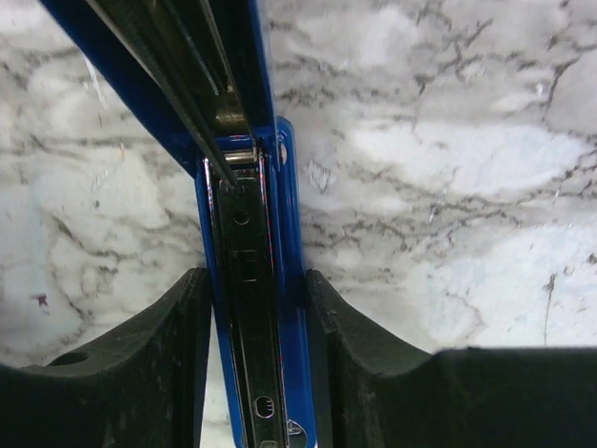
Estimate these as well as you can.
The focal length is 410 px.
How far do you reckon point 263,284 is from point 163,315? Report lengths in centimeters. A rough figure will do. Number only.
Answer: 4
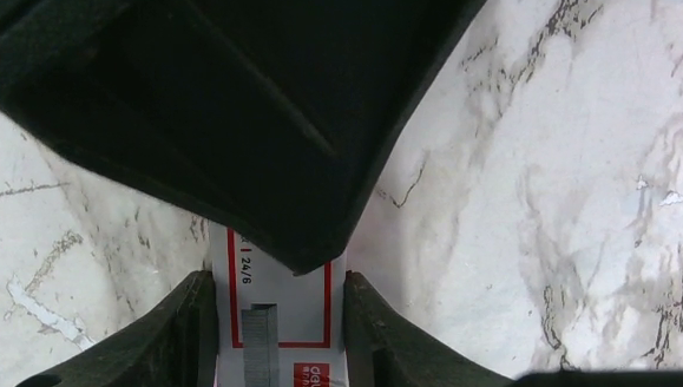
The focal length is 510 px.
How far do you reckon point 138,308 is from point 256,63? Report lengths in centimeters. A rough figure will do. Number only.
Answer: 11
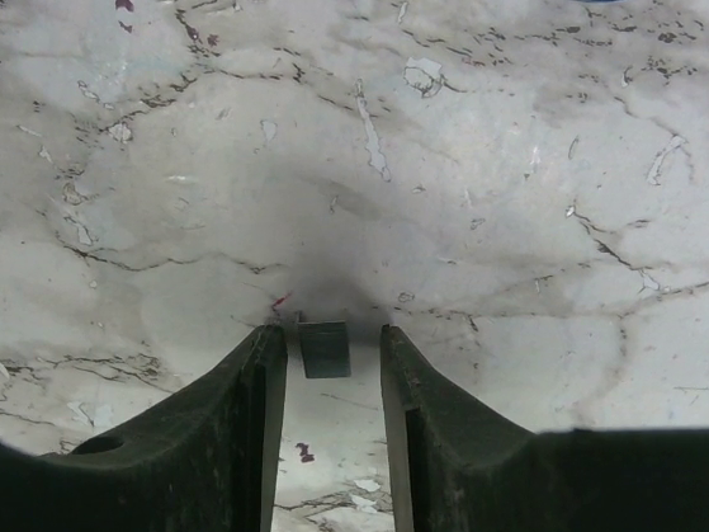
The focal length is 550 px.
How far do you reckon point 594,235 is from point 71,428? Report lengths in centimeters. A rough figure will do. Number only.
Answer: 16
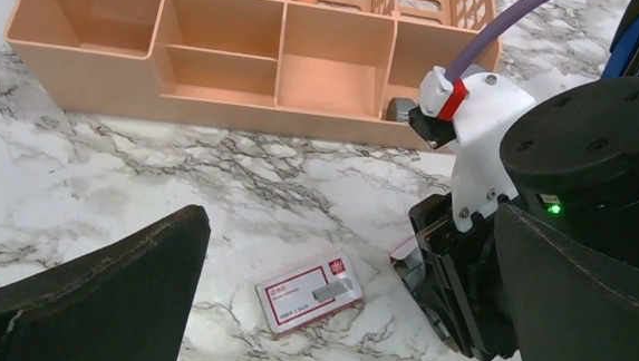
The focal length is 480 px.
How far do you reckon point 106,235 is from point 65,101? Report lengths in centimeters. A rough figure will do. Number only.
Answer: 10
